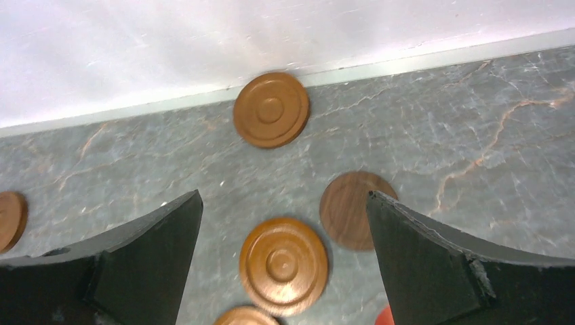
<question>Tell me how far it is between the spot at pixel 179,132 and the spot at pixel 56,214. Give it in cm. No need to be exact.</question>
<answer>26 centimetres.</answer>
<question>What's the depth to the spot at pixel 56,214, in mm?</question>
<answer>489 millimetres.</answer>
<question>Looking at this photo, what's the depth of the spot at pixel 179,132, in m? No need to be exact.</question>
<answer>0.45 metres.</answer>
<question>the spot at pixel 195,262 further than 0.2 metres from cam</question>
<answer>Yes.</answer>
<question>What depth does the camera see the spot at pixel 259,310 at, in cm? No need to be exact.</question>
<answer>34 centimetres.</answer>
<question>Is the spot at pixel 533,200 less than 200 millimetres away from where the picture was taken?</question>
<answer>No.</answer>
